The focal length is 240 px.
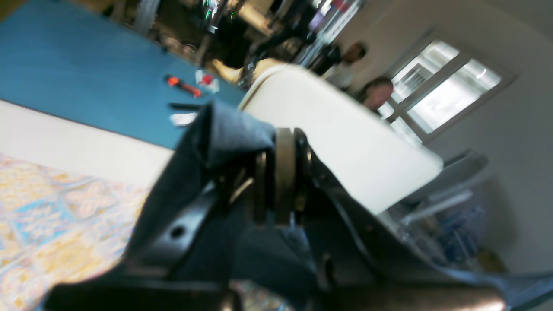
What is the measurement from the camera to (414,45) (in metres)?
2.695

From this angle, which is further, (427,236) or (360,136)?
(427,236)

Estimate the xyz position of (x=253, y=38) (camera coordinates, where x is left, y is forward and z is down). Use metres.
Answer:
(0.345, 2.878, -1.475)

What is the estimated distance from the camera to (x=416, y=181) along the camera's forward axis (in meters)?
0.798

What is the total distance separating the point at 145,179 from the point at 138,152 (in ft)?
0.319

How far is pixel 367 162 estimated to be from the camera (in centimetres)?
68.5

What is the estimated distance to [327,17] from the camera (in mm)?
2433

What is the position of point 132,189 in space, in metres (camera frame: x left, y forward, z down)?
(0.376, 0.591, 0.080)

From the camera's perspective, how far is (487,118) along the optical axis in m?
2.052

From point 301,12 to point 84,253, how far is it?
285.7 centimetres

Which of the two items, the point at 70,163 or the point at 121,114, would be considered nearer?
the point at 70,163

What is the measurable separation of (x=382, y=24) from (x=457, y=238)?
2697 mm

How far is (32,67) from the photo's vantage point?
66.9cm

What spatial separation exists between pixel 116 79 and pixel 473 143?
2.623m

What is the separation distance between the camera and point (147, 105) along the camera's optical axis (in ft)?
2.712

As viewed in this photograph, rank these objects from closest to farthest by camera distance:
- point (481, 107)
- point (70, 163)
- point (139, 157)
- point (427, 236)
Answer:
1. point (70, 163)
2. point (139, 157)
3. point (427, 236)
4. point (481, 107)

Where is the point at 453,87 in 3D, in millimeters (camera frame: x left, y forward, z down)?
(-1721, 2329, -708)

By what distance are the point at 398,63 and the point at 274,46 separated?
1.514 m

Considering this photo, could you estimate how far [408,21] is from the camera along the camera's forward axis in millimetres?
2787

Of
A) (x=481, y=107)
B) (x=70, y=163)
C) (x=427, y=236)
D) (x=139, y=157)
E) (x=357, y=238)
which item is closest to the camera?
(x=357, y=238)

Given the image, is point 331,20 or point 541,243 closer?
point 541,243

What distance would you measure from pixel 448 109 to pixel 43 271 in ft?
9.545

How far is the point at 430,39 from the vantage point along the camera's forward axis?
8.426ft
